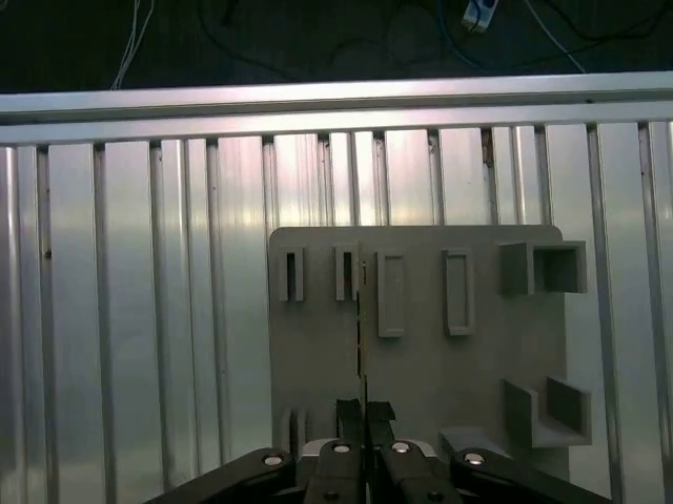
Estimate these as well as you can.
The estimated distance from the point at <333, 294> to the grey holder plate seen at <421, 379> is 8.4 cm.
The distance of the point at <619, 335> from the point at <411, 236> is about 17.0 cm.
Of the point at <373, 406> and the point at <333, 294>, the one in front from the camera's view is the point at <373, 406>.
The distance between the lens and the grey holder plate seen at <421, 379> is 28.6 cm.
